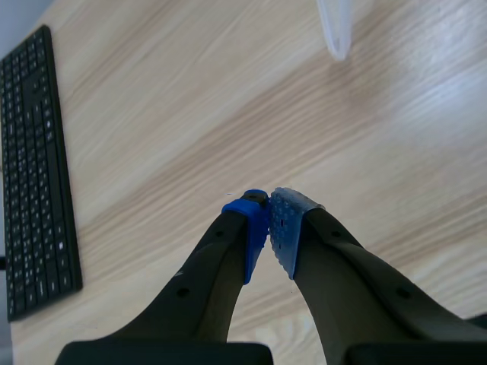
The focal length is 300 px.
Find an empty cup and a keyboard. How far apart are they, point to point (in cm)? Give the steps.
Empty cup: pixel (335, 26), depth ≈ 22.5 cm
Keyboard: pixel (38, 167), depth ≈ 37.5 cm
Difference in the image plane ≈ 34.4 cm
Depth difference = 37.5 - 22.5 = 15.0 cm
Total distance = sqrt(difference in the image plane^2 + depth difference^2) = sqrt(34.4^2 + 15.0^2) = 37.5 cm
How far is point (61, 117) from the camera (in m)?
0.39
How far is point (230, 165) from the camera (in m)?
0.25
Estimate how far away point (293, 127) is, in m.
0.23
